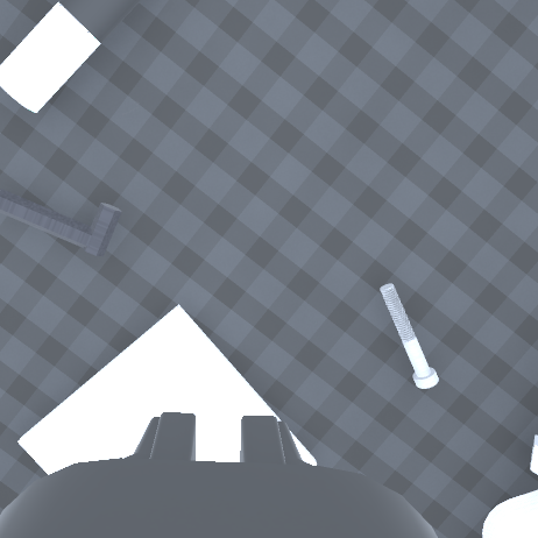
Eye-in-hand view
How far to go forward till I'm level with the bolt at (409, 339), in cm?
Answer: I'd say 9.0 centimetres.
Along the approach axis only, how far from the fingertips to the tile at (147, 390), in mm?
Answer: About 91 millimetres, forward only.
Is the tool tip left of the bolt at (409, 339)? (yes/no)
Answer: Yes.
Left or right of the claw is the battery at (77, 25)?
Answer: Going by the photo, left.
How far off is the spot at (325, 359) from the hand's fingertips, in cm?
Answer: roughly 10.7 centimetres
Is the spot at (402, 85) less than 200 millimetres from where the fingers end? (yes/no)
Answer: Yes.
